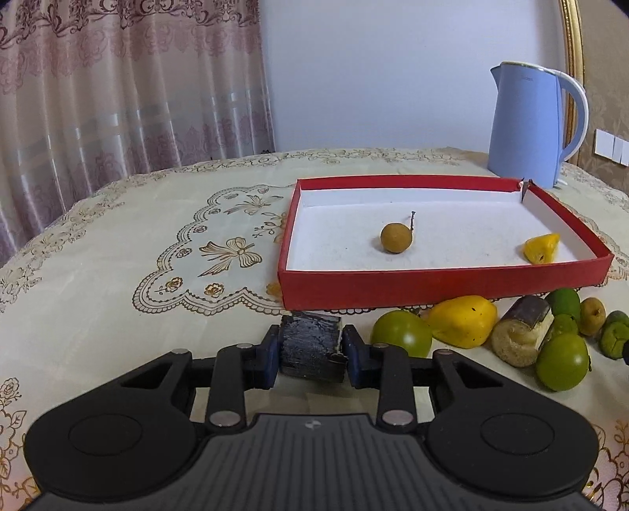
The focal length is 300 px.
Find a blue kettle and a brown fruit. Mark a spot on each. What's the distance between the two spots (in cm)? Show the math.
Blue kettle: at (527, 147), depth ≈ 39.2 cm
Brown fruit: at (396, 236), depth ≈ 24.1 cm
Difference across the image ≈ 36.0 cm
Depth difference = 39.2 − 24.1 = 15.1 cm
Total distance = √(difference across the image² + depth difference²) = √(36.0² + 15.1²) = 39.0 cm
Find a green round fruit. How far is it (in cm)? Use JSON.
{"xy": [403, 329], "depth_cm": 14.5}
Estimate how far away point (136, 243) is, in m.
0.32
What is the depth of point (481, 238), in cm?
26.8
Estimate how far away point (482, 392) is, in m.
0.06
